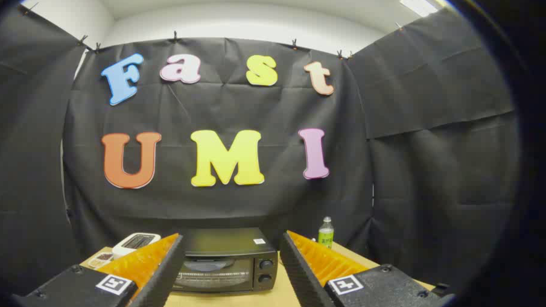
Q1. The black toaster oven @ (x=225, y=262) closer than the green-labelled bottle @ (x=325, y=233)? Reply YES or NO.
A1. YES

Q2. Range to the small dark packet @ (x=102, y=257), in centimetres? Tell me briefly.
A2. 42.2 cm or so.

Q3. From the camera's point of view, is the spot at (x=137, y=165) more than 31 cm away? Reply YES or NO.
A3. YES

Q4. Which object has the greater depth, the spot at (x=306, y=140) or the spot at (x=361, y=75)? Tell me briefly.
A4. That would be the spot at (x=361, y=75).

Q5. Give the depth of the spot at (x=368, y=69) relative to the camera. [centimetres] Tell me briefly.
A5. About 116.0 cm.

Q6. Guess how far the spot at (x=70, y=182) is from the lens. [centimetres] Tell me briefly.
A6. 53.4 cm.

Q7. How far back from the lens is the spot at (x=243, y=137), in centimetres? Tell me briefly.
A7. Estimated at 95.9 cm.

